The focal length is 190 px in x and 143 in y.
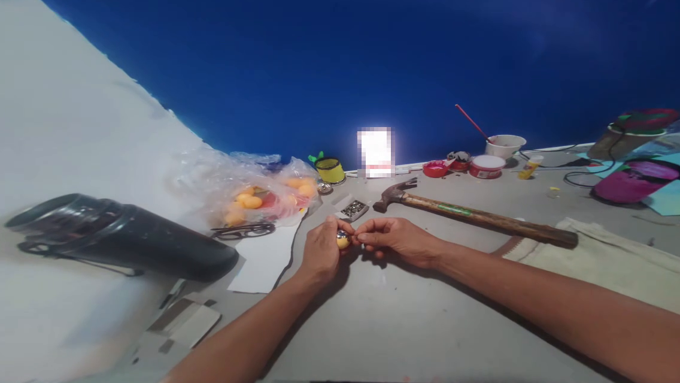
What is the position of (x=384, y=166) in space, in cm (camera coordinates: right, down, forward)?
(11.7, -8.5, 47.5)

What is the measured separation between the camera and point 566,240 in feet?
0.808

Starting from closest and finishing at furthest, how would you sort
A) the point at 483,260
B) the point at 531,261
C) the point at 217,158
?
the point at 483,260 < the point at 531,261 < the point at 217,158

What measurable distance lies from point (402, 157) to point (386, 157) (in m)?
0.048

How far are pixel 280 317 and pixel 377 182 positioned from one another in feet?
1.261

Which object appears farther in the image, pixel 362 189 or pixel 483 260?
pixel 362 189

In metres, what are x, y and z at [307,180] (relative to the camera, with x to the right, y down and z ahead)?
(-0.080, -0.037, 0.484)

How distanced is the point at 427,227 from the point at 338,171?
27.9cm

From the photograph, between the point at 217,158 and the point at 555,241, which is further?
the point at 217,158

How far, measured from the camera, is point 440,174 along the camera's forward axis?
0.452 m

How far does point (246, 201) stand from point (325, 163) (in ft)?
0.776

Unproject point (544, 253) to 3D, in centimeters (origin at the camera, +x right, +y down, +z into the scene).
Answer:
(30.7, 12.4, 25.5)

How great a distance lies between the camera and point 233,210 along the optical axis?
478mm

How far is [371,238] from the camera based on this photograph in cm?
27.6

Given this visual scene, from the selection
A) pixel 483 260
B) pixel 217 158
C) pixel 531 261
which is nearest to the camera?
pixel 483 260

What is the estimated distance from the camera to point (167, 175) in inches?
16.21

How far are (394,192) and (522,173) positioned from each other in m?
0.287

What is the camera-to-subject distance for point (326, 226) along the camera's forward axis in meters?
0.293

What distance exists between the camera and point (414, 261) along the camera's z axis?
0.258m

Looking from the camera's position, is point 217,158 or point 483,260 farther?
point 217,158

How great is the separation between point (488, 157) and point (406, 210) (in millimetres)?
255

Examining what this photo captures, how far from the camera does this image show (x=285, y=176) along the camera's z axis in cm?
48.6

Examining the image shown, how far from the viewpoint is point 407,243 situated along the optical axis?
24.9 centimetres
